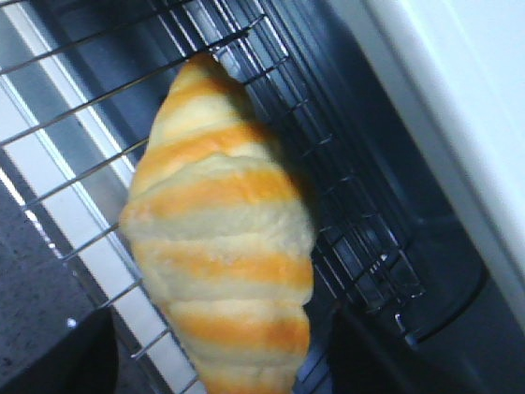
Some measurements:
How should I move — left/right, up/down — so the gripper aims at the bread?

4 mm to the left, 17 mm up.

